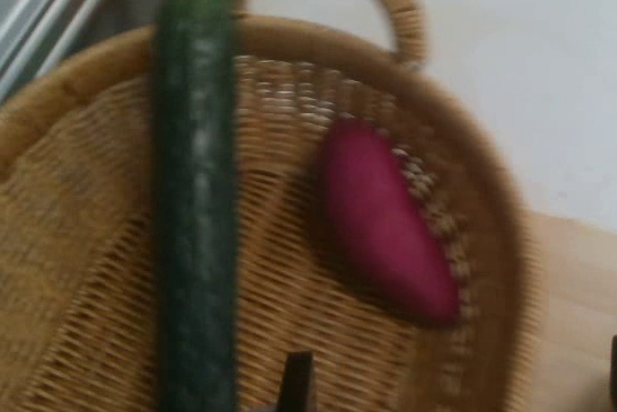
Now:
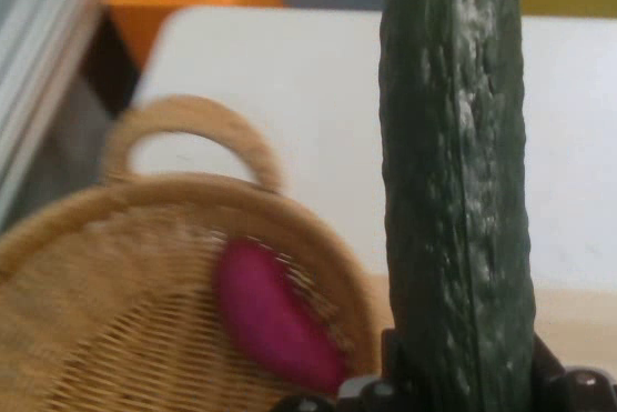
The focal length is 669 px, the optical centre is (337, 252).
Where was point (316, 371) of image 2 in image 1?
[426, 289]
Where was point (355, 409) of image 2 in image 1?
on the gripper
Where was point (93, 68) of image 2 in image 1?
out of view
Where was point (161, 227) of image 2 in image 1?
[264, 88]
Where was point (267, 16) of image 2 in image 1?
out of view
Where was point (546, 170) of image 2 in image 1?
out of view
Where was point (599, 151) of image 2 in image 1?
out of view
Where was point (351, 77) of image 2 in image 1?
out of view
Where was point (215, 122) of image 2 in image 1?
out of view
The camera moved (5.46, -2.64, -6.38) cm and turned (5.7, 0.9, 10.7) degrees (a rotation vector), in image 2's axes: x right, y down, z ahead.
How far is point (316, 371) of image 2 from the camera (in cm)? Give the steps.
In image 1: (426, 289)
Lens distortion: small
Without the rotation = (426, 289) rotated by (-5.7, -0.9, -10.7) degrees = (428, 339)
Parallax in x = 428 - 316 = 112 px
Pixels from centre = 428 - 337 = 91 px
Depth = (focal length * move right - pixels from centre * move ahead) / parallax = (669 * 5.46 - 91 * (-6.38)) / 112 = (3652.74 - (-580.58)) / 112 = 4233.32 / 112 = 37.8 cm
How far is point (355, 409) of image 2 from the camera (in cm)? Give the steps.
In image 1: it moves with the camera, so can't triangulate
Depth by eye: about 13.9 cm
